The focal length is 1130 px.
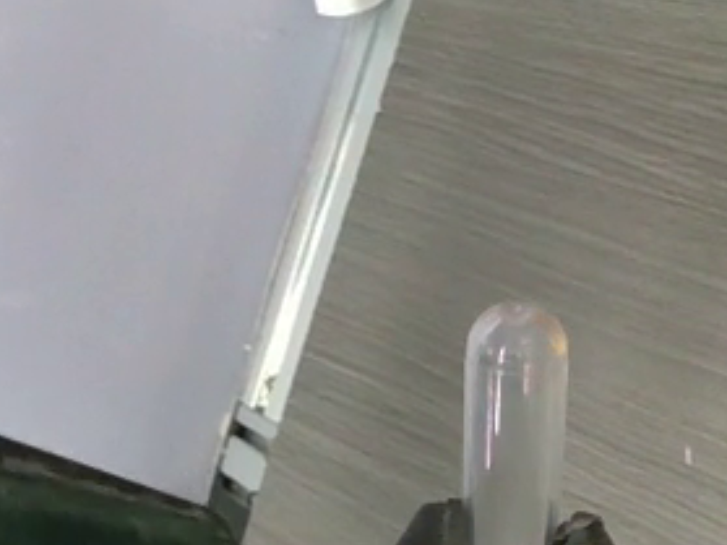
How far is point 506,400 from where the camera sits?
139mm

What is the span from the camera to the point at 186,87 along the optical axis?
0.595 m

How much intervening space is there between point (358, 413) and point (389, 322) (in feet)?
0.150

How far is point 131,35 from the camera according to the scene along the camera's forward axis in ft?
1.877

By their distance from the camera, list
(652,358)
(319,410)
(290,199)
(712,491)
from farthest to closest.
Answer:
(290,199) > (319,410) > (652,358) > (712,491)

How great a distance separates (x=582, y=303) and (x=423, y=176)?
11.2cm

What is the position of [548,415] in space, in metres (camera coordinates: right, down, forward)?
(0.024, 0.018, 0.140)

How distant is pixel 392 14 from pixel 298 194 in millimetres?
118

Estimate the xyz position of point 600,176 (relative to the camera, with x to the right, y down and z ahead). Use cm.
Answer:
(9.7, -3.9, 45.8)

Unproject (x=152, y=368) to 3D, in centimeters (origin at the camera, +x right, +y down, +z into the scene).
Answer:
(-11.2, 5.4, 63.2)

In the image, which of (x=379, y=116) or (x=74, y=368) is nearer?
(x=379, y=116)

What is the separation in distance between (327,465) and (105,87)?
0.208 meters

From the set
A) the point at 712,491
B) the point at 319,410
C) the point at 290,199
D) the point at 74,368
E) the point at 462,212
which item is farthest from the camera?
the point at 290,199

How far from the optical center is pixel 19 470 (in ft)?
0.568

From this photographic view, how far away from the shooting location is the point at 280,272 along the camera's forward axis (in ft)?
2.101

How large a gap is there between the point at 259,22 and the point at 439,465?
0.256 metres

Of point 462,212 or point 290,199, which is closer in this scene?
point 462,212

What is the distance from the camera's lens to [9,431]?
59.0cm

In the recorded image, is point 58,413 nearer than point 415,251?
No

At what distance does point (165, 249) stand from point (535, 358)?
1.617 ft

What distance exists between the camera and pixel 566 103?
0.476 m

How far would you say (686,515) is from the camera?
402 millimetres

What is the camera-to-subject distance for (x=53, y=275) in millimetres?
581
